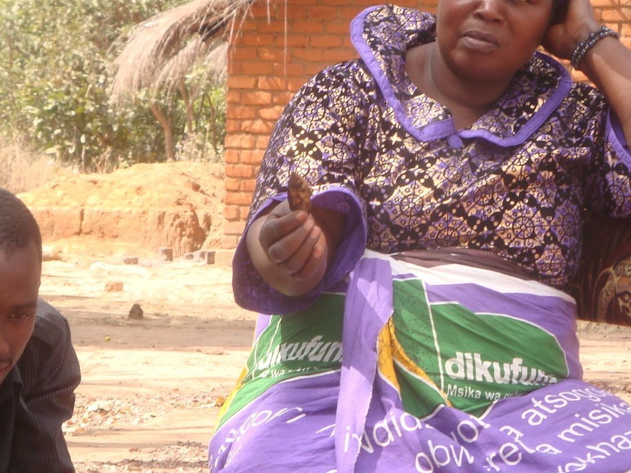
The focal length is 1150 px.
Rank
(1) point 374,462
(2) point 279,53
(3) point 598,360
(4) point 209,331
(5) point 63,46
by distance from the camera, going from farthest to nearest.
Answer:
1. (5) point 63,46
2. (2) point 279,53
3. (4) point 209,331
4. (3) point 598,360
5. (1) point 374,462

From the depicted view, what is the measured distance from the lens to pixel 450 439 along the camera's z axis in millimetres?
2167

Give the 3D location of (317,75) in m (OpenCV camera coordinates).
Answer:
(0.00, -0.37, 2.64)

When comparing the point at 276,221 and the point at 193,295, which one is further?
the point at 193,295

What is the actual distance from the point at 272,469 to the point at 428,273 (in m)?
0.53

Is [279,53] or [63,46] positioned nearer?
[279,53]

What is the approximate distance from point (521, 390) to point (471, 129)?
58 centimetres

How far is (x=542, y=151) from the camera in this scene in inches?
98.5

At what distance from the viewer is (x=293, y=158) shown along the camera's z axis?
7.93ft

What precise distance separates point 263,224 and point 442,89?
1.95 feet

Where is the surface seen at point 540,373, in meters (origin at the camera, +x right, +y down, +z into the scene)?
(0.46, 0.28, 2.34)

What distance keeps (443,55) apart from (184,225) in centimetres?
1489

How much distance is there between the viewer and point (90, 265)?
49.7ft

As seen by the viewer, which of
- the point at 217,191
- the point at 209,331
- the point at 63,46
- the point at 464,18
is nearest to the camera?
the point at 464,18

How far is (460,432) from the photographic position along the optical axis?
2191 mm

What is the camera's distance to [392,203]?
2.45m

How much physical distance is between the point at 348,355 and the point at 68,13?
23.3m

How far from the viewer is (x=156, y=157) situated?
25.8m

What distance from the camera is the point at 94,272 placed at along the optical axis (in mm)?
14511

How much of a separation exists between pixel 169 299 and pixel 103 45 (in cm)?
1352

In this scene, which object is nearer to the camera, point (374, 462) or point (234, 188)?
point (374, 462)

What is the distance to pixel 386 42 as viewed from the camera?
2.69 metres

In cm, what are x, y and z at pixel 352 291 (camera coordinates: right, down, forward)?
(7, 11, 232)
